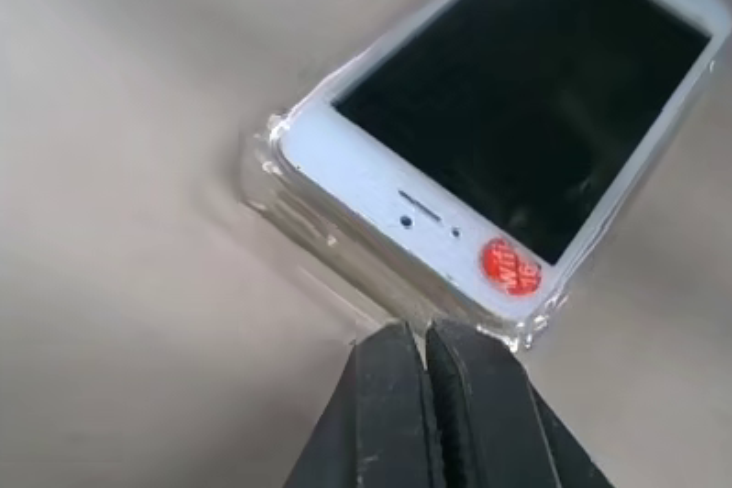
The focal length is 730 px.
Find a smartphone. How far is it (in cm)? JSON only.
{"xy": [479, 145], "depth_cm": 13.1}
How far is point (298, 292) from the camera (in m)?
0.119
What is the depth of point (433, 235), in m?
0.118
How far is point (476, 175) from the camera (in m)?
0.127
